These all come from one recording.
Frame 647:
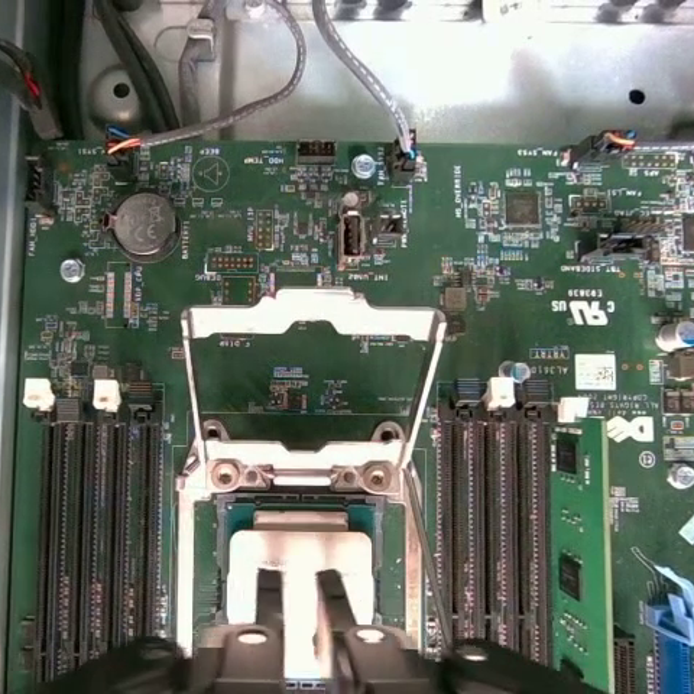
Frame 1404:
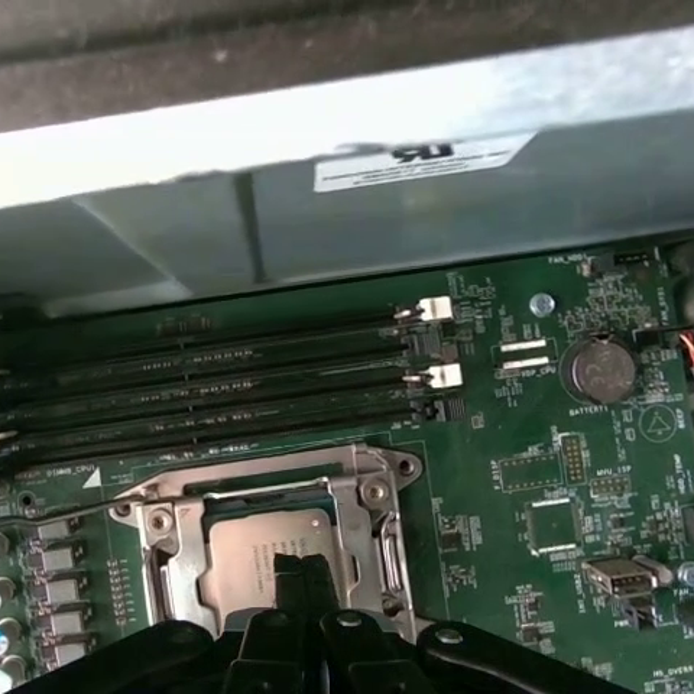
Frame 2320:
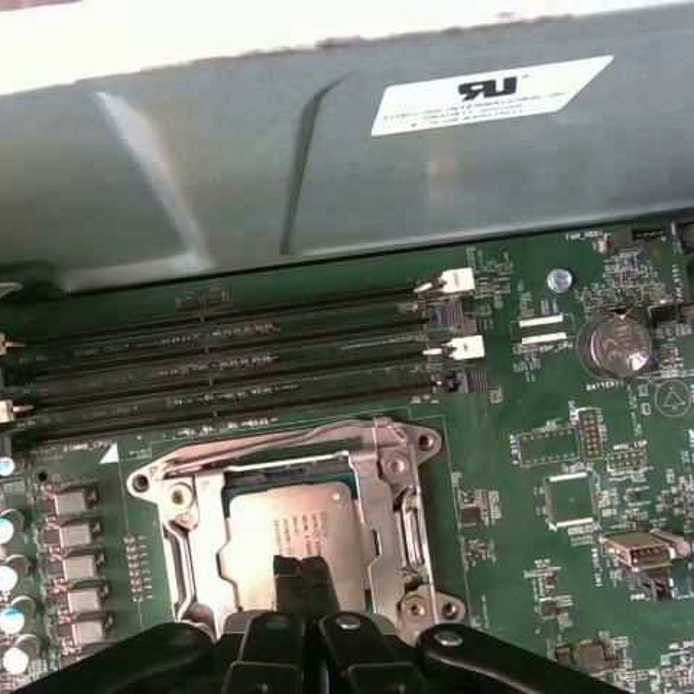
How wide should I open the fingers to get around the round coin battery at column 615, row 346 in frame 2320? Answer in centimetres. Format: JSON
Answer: {"result_cm": 2.3}
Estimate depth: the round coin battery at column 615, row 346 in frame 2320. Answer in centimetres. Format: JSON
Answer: {"result_cm": 18.4}
